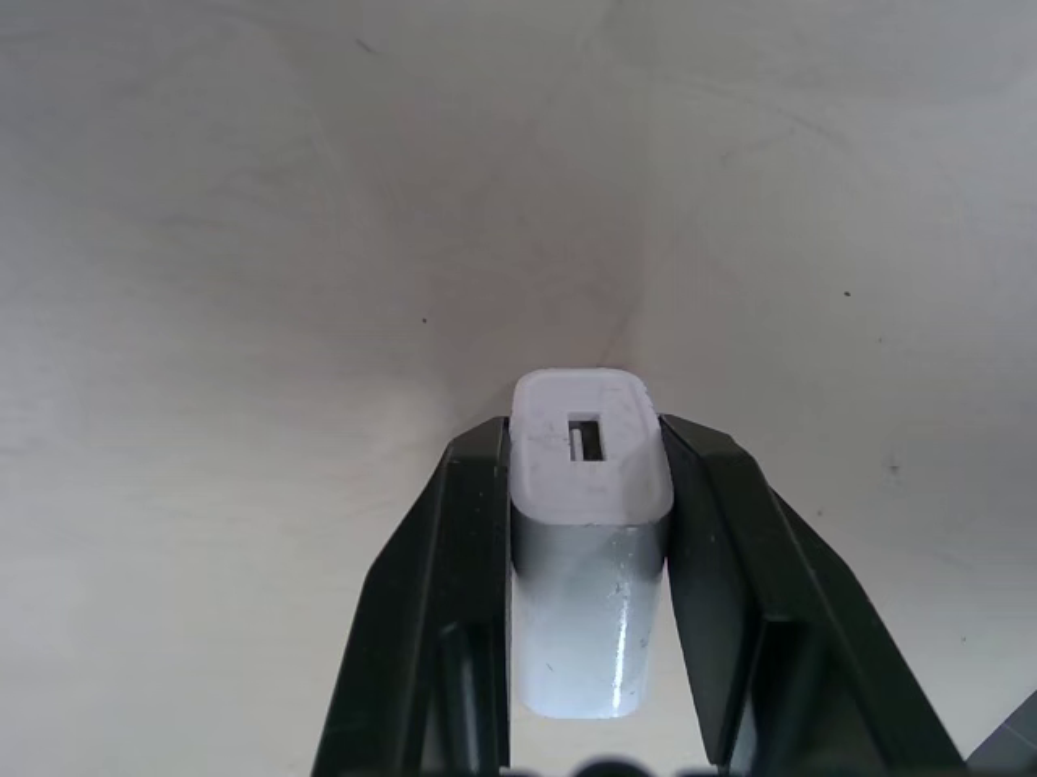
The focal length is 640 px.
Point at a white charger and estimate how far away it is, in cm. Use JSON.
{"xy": [593, 533], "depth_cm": 8.4}
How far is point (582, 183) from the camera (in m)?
0.09
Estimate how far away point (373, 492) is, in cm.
12.1
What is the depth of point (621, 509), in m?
0.09
